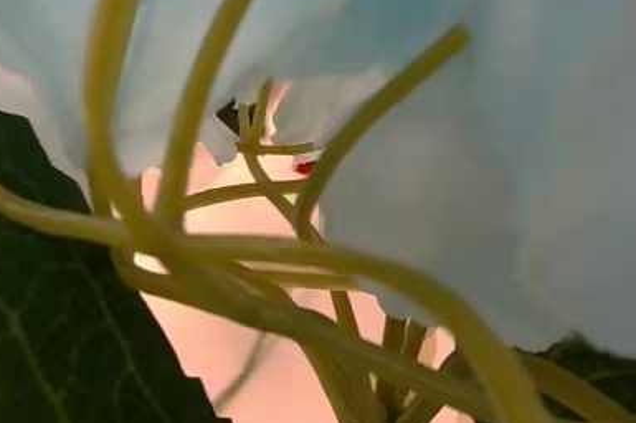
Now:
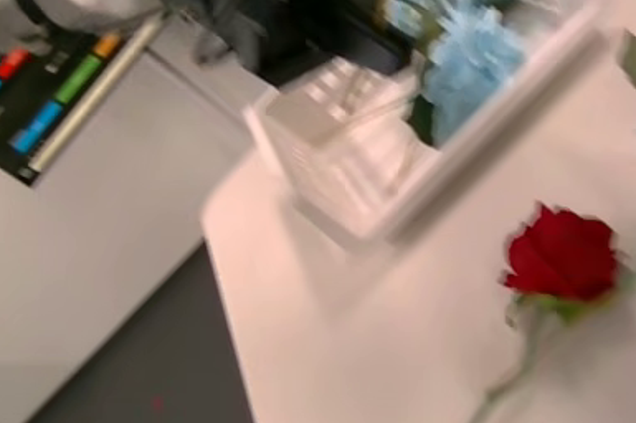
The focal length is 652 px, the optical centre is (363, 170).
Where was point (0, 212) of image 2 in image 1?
out of view
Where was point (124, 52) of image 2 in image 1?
out of view
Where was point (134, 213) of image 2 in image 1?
out of view
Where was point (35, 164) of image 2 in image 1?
out of view
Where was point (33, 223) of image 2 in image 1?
out of view
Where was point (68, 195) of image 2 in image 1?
out of view
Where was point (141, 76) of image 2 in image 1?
out of view
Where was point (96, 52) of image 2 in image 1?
out of view
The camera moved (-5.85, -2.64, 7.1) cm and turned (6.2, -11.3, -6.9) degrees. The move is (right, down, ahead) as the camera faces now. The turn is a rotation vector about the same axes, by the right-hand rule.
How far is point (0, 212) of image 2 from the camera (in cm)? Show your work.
Match in image 1: out of view, so can't triangulate
Estimated depth: about 230.2 cm
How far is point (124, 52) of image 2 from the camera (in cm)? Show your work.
Match in image 1: out of view, so can't triangulate
Estimated depth: about 189.1 cm
